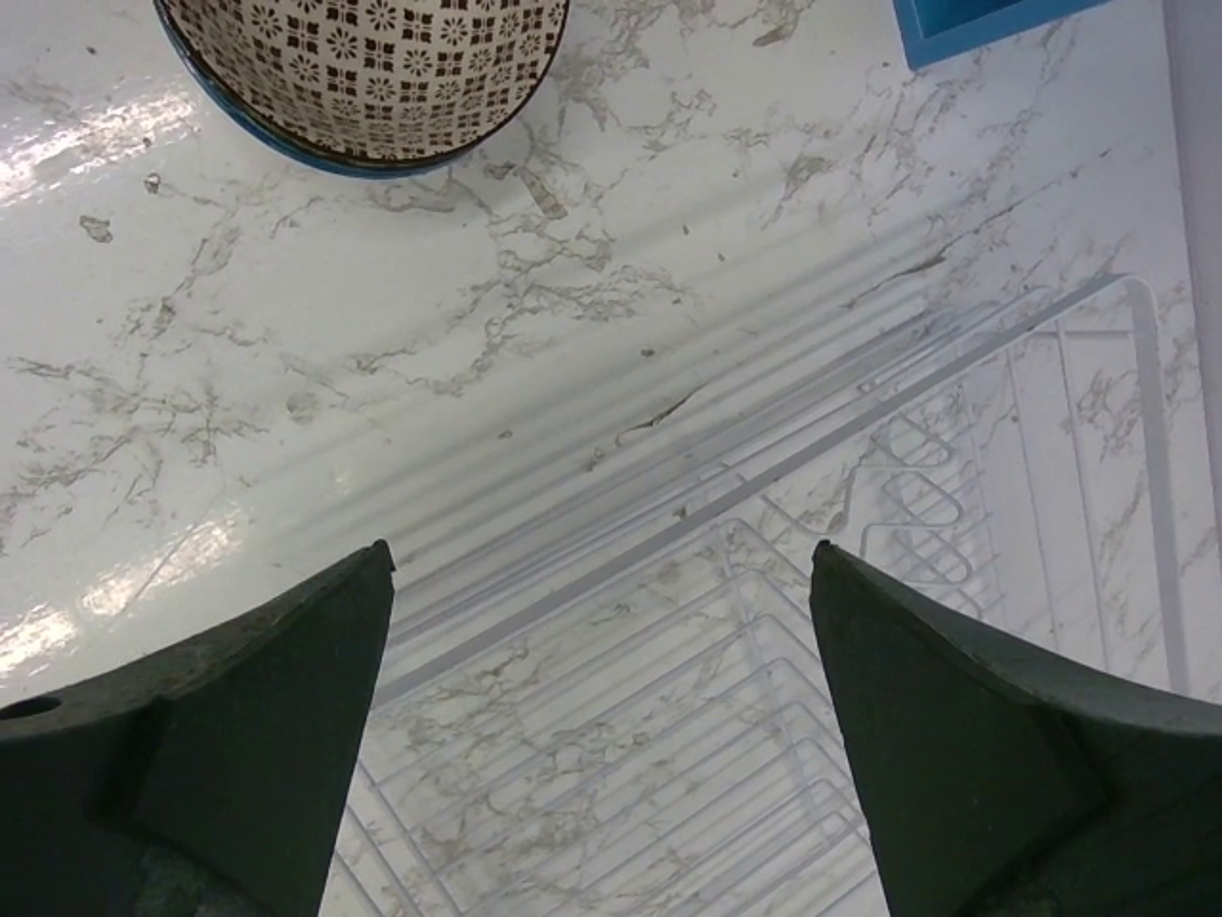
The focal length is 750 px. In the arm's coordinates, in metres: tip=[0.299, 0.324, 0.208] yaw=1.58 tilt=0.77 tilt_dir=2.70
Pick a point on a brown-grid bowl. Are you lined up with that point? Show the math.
Brown-grid bowl: at (363, 77)
Where the gripper would land if lowered straight down: (428, 431)
Offset right in the image ~ -0.023 m
Offset up in the image ~ 0.128 m
Image right, in the arm's axes = (cos(yaw), sin(yaw)) = (cos(1.58), sin(1.58)) = (-0.009, 1.000)
Image up, in the arm's axes = (-sin(yaw), cos(yaw)) = (-1.000, -0.009)
Move = offset right * image right + offset up * image up = -0.023 * (-0.009, 1.000) + 0.128 * (-1.000, -0.009) = (-0.128, -0.024) m
Goal = tip + move = (0.299, 0.324) + (-0.128, -0.024) = (0.171, 0.300) m
Distance to move = sqrt((-0.128)**2 + (-0.024)**2) = 0.130 m
Lined up (within 0.02 m)? 0.130 >= 0.02, so no
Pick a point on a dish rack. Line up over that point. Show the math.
Dish rack: at (720, 505)
Where the gripper would land if lowered straight down: (428, 431)
Offset right in the image ~ 0.149 m
Offset up in the image ~ -0.048 m
Image right, in the arm's axes = (cos(yaw), sin(yaw)) = (cos(1.58), sin(1.58)) = (-0.009, 1.000)
Image up, in the arm's axes = (-sin(yaw), cos(yaw)) = (-1.000, -0.009)
Move = offset right * image right + offset up * image up = 0.149 * (-0.009, 1.000) + (-0.048) * (-1.000, -0.009) = (0.047, 0.149) m
Goal = tip + move = (0.299, 0.324) + (0.047, 0.149) = (0.346, 0.473) m
Distance to move = sqrt(0.047**2 + 0.149**2) = 0.156 m
Already lined up (within 0.02 m)? 0.156 >= 0.02, so no
